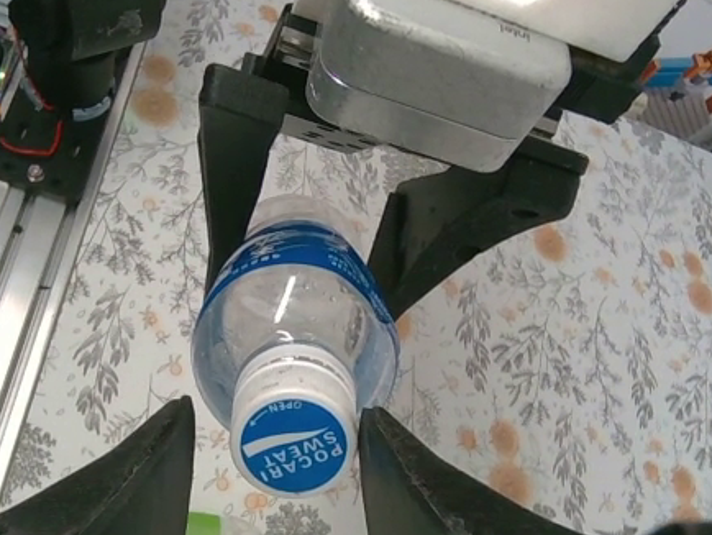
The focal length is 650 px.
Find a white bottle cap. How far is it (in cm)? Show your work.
Location: (292, 437)
Endpoints: (292, 343), (292, 496)
Size in pixels = 496 - 343 = 153 px
Physical size ~ 3.6 cm
Distance from the camera = focal length * physical size / size in pixels = 650 * 3.6 / 153 = 15.3 cm
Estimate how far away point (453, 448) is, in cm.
52.8
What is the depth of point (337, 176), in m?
0.586
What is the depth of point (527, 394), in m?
0.573
